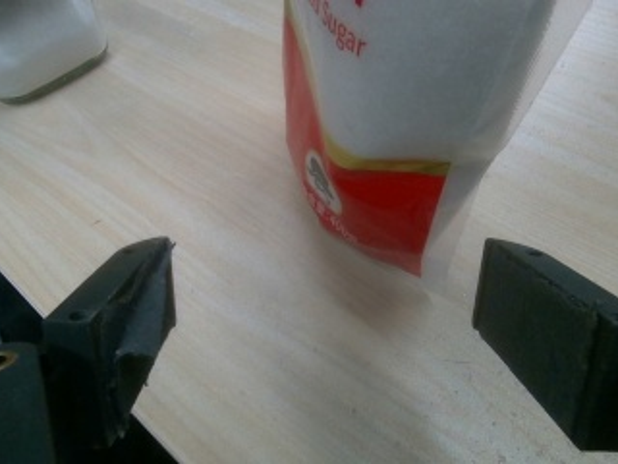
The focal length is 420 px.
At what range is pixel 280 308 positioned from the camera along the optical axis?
0.155 metres

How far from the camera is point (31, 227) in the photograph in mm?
175

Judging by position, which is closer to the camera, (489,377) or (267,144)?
(489,377)

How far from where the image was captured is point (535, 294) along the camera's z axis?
82 millimetres

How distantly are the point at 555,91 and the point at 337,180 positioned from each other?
0.173 metres

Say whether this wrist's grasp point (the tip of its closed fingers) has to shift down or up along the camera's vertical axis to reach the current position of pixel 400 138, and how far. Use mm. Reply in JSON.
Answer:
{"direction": "up", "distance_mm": 29}

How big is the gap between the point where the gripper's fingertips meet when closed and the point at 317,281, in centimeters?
5.1

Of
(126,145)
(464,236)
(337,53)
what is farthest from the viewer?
(126,145)

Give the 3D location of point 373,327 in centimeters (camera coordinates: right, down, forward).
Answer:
(2.3, 3.4, 15.1)

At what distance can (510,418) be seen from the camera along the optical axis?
5.30 inches

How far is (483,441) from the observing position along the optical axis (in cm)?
13.1

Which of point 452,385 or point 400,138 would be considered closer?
point 400,138

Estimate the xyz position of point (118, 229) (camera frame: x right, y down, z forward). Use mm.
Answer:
(-81, -1, 175)

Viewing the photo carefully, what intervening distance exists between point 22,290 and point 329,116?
138 mm

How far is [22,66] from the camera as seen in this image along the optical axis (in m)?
0.208

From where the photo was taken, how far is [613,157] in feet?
0.661

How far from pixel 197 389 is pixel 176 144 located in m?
0.121

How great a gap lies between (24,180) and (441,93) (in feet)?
0.630

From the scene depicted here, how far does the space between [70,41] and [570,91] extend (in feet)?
0.888

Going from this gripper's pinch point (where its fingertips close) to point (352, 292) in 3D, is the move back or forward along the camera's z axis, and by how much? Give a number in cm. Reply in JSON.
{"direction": "forward", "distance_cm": 4.6}

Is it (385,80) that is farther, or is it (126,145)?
(126,145)

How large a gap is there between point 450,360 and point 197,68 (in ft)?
0.669

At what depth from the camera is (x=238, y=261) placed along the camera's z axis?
16.6 cm

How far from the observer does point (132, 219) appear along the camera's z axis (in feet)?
0.584

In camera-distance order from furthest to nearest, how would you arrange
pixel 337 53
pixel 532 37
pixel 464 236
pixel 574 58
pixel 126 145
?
pixel 574 58
pixel 126 145
pixel 464 236
pixel 337 53
pixel 532 37

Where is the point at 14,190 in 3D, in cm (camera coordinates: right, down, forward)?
(-13.8, -1.9, 18.7)

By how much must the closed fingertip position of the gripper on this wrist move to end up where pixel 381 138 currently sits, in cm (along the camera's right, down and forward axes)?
(1.5, -2.9, -1.0)
